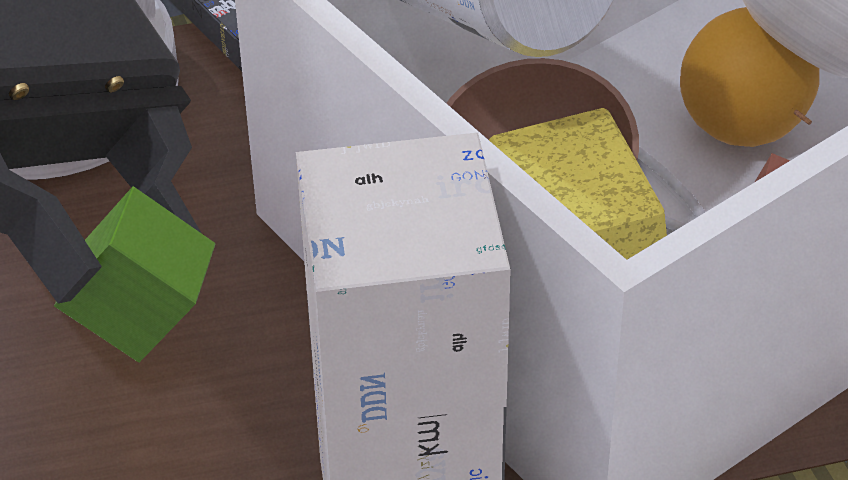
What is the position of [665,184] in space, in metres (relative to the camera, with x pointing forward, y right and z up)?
(1.026, 0.121, 0.028)

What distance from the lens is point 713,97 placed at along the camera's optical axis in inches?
39.51

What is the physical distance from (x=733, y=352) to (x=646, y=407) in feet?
0.158

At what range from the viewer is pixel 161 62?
0.534 metres

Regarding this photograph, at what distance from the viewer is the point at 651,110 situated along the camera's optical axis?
1063mm

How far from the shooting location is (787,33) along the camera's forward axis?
0.946 m

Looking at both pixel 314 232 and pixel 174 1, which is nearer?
pixel 314 232

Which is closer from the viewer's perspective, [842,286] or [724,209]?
[724,209]

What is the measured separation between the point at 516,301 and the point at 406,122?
86mm

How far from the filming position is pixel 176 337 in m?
0.965

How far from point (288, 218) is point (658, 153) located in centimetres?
19.5

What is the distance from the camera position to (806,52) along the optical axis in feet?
3.116

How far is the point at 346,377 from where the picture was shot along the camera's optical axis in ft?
2.500

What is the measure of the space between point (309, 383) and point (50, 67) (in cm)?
45.9

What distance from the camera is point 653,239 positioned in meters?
0.858

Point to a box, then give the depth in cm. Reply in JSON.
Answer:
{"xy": [406, 309], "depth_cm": 73.9}

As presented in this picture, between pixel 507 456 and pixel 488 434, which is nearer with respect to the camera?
pixel 488 434

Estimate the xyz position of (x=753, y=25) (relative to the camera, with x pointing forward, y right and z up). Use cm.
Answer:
(100.2, 16.1, 10.5)
